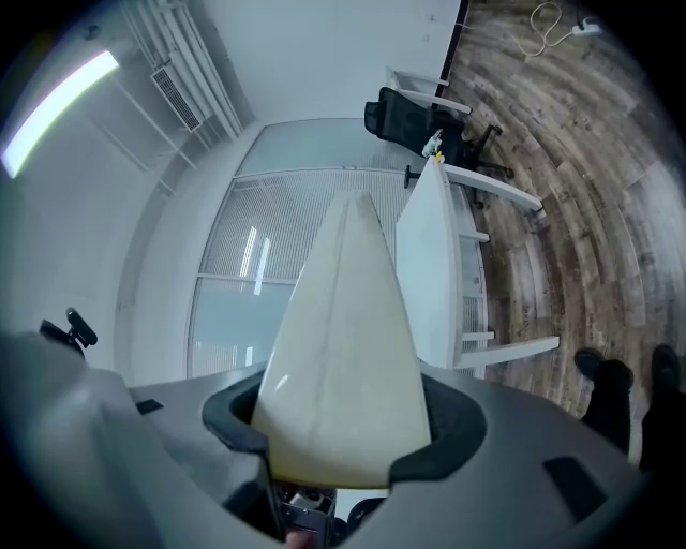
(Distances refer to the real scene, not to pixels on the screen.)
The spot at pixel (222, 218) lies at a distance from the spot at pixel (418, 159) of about 1.97 m.
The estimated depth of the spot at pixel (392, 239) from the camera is 1.12 m.
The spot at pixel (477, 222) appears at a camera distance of 1.07 m.
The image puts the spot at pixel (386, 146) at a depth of 1.35 m.
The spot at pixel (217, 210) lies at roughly 1.24 m from the camera.
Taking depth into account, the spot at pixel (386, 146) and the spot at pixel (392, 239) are 1.10 m apart.
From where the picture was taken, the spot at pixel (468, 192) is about 1.11 m away.
